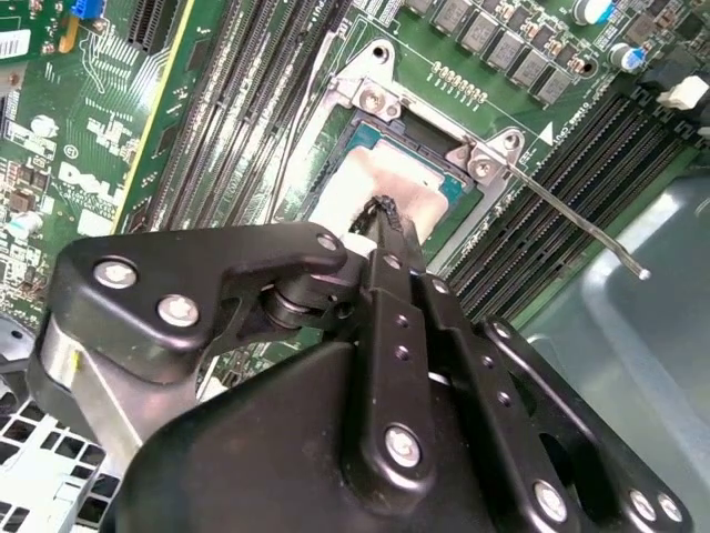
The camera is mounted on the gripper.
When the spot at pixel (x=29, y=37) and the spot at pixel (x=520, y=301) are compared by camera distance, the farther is the spot at pixel (x=520, y=301).
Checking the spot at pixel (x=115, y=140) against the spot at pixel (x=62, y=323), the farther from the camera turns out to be the spot at pixel (x=115, y=140).
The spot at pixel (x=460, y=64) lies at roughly 146 mm from the camera.
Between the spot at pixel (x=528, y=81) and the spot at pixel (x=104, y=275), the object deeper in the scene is the spot at pixel (x=528, y=81).
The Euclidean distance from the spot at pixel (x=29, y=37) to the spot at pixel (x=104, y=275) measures 96 mm.
